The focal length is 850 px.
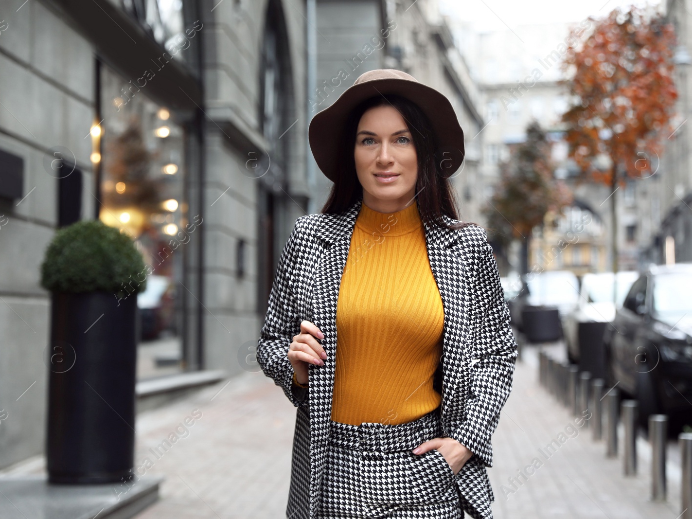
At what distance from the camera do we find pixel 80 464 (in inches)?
213

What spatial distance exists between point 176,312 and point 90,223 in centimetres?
672

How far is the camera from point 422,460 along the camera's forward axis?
2.17m

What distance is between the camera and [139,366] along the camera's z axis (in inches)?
420

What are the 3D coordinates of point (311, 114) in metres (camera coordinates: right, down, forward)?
(-0.84, -3.52, 20.72)

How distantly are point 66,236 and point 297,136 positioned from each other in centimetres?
1444

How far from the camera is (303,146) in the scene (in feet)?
66.4

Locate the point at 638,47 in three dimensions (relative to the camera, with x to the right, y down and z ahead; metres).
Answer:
(5.52, -3.99, 16.05)

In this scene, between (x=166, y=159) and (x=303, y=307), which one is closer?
(x=303, y=307)

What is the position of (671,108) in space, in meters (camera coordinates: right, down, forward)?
(6.30, -2.93, 16.45)

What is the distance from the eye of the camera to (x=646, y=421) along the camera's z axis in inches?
367

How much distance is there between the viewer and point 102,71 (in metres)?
9.40

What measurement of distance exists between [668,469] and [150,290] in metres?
6.86

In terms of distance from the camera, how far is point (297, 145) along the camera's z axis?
65.6ft

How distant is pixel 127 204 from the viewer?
1031 cm

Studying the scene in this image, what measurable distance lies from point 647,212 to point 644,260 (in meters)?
3.59

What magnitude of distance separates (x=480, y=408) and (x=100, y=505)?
345 centimetres

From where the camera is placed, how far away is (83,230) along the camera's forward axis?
5788 mm

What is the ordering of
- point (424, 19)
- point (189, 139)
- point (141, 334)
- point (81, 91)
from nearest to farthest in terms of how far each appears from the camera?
point (81, 91)
point (141, 334)
point (189, 139)
point (424, 19)

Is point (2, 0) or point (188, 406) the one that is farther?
point (188, 406)

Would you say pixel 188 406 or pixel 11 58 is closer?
pixel 11 58

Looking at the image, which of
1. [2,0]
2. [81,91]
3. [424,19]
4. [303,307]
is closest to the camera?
[303,307]

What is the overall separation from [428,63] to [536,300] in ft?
75.0
